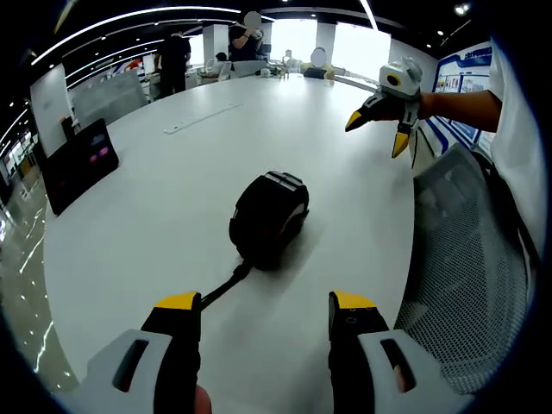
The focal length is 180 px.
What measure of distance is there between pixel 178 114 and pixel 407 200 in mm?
737

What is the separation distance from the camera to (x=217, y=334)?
0.467ft

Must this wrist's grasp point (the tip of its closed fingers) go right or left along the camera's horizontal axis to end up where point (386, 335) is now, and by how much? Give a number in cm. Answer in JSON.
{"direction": "right", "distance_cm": 4.8}

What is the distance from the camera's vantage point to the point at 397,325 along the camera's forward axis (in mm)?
154

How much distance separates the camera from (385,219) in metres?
0.25

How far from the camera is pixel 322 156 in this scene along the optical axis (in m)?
0.36

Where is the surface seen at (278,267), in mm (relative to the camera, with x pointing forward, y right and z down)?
(196, 7, 64)

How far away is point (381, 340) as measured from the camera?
0.174ft

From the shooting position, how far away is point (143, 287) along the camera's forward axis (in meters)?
0.17

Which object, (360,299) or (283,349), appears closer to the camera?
(360,299)

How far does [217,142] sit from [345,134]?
343 mm

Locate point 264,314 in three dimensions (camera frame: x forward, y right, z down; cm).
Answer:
(16.1, -0.8, 10.3)

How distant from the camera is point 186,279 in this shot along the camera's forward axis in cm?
17.8

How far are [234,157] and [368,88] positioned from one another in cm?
284.9

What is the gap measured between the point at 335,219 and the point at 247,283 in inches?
5.80

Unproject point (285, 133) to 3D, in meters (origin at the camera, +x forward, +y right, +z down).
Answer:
(0.424, 0.034, -0.190)

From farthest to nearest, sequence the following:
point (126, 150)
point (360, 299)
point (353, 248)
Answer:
point (126, 150)
point (353, 248)
point (360, 299)

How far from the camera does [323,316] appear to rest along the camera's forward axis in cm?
16.1

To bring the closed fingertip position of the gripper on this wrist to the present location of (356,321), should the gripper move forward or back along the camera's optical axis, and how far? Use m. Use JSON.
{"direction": "back", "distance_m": 0.044}

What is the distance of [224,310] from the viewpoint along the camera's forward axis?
0.524ft

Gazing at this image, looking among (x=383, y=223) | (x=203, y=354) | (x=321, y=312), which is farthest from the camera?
(x=383, y=223)

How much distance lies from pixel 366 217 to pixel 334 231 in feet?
0.22

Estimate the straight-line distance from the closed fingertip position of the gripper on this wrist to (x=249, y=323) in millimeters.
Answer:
69

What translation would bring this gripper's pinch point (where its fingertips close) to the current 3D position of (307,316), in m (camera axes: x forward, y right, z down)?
(0.046, 0.033, 0.050)

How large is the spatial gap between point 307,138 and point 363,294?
0.36m

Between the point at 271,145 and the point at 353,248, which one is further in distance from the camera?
the point at 271,145

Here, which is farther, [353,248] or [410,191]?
[410,191]
